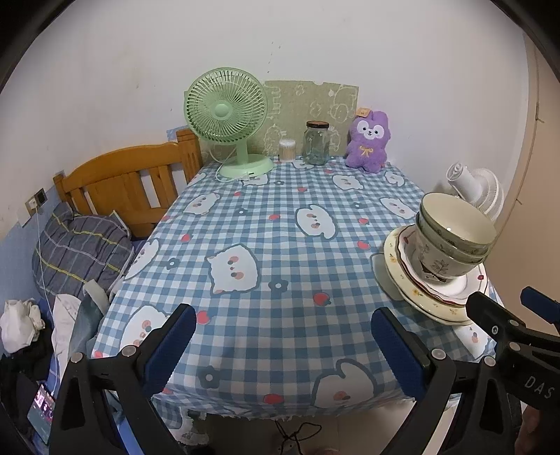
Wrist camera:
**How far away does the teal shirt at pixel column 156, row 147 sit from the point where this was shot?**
No teal shirt in view, so I can't say.

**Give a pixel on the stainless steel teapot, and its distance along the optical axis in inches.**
I don't see any stainless steel teapot in this image.

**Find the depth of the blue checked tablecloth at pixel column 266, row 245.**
14.7 in.

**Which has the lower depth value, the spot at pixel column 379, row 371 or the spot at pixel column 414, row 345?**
The spot at pixel column 414, row 345.

